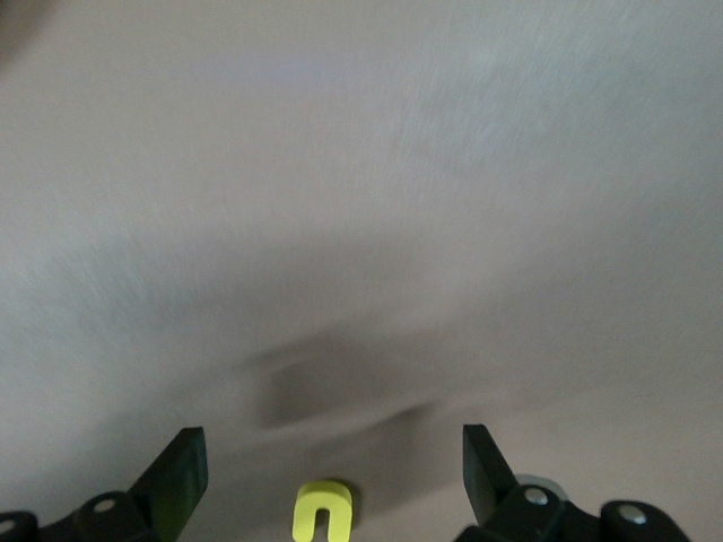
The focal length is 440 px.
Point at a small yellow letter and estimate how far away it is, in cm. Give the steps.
Location: (321, 494)
Opposite edges: (294, 511), (351, 511)
Apparent size = 351 − 294 = 57 px
True size ≈ 2.3 cm
Depth = focal length × true size ÷ apparent size = 440 × 2.3 ÷ 57 = 17.8 cm
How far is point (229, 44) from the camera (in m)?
0.152
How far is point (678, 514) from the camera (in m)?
0.185
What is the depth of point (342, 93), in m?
0.155
